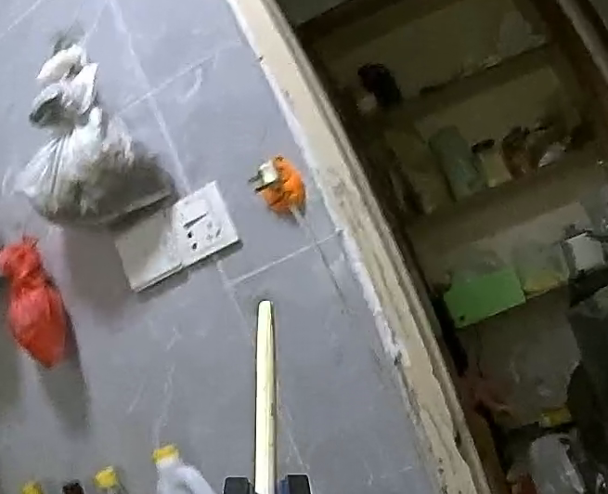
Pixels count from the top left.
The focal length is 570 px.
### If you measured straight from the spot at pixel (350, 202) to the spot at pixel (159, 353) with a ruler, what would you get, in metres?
0.327

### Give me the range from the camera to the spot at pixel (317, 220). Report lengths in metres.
0.704

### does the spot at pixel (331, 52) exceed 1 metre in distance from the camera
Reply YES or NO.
YES

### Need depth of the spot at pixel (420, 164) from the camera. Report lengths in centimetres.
195.2

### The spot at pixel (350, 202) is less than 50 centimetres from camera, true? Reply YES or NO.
NO

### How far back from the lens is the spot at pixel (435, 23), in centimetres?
199.0

